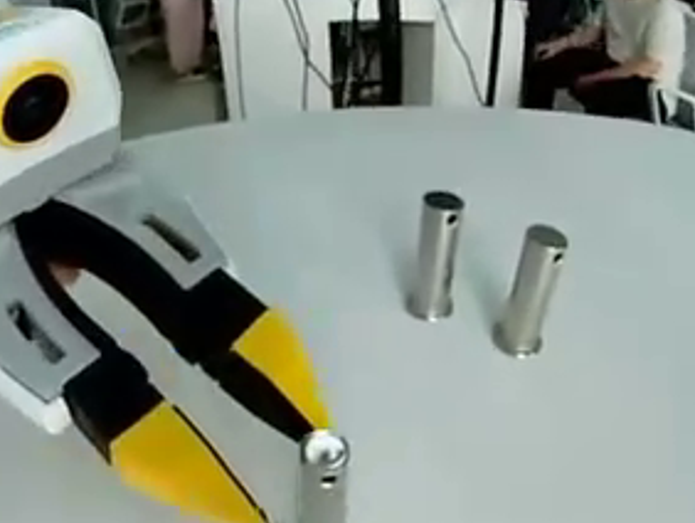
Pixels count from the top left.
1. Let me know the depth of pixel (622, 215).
15.0 inches.
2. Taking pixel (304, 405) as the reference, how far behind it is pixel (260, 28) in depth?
62.4 inches.
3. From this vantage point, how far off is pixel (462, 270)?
12.0 inches.
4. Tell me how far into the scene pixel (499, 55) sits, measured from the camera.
70.1 inches.
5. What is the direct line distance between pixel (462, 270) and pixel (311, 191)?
5.1 inches.
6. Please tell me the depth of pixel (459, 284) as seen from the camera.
11.5 inches.
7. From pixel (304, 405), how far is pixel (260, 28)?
72.4 inches.
